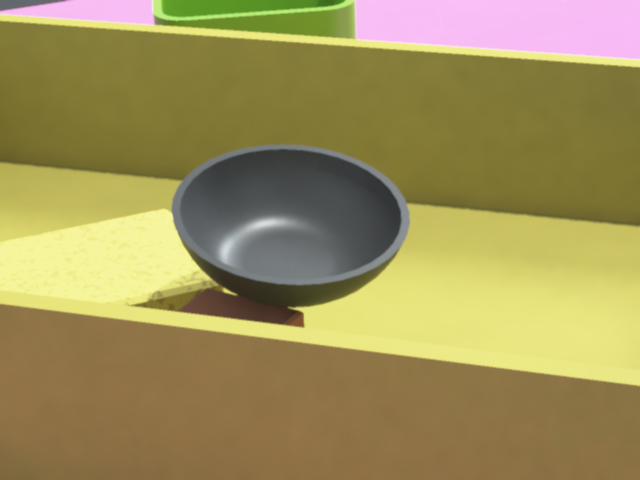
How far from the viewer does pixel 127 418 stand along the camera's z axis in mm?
543

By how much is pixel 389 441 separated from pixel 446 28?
503mm

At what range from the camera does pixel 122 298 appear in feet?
2.06

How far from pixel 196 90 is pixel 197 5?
147mm

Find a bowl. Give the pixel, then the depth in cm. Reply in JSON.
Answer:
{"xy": [290, 223], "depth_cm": 63.3}

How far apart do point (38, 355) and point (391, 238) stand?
0.448 feet

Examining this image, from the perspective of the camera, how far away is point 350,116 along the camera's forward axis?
755 millimetres

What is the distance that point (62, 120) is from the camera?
0.81 m

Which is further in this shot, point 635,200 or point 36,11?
point 36,11

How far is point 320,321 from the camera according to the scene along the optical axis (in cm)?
66.8

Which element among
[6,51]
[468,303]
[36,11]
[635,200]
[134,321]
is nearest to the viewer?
[134,321]

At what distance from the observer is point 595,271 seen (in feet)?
2.28

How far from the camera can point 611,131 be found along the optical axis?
2.359ft

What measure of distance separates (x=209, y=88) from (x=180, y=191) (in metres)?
0.17

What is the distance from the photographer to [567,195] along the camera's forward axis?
738 millimetres

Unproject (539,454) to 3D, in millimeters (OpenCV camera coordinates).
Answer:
(65, 63, 499)

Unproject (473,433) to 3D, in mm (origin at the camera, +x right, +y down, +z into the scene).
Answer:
(46, 57, 503)
